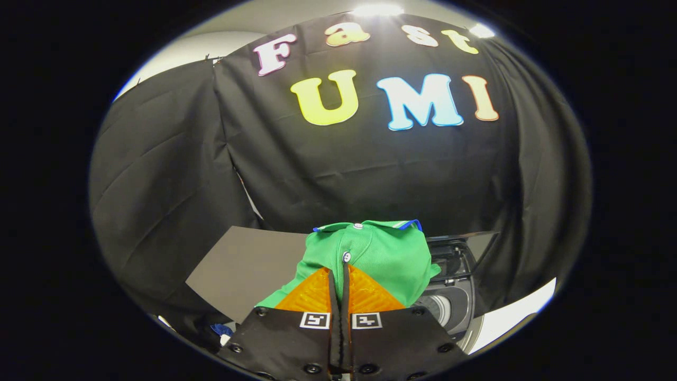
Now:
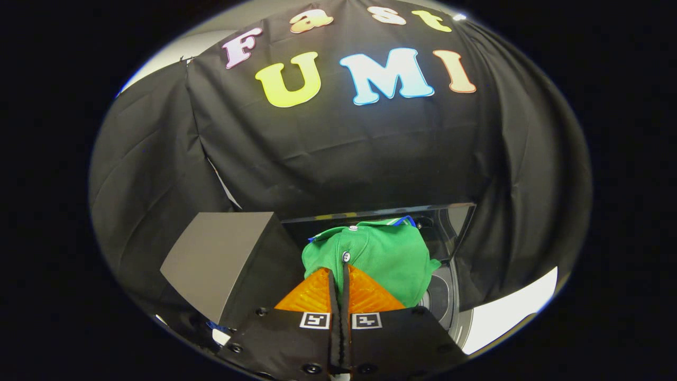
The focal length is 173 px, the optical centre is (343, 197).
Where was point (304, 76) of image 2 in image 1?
[341, 95]
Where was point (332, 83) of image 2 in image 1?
[369, 105]
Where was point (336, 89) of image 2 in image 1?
[372, 111]
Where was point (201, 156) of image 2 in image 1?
[228, 166]
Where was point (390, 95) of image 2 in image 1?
[423, 123]
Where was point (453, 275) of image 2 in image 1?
[472, 288]
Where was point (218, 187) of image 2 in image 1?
[243, 198]
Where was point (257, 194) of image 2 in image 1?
[283, 209]
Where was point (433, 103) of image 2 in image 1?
[461, 132]
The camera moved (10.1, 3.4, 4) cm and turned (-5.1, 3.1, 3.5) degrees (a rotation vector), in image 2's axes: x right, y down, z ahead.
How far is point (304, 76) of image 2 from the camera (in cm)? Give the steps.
Match in image 1: (341, 95)
Lens distortion: too large to triangulate
Estimated depth ≈ 59.1 cm
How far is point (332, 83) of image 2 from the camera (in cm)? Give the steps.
Match in image 1: (369, 105)
Lens distortion: too large to triangulate
Estimated depth ≈ 60.5 cm
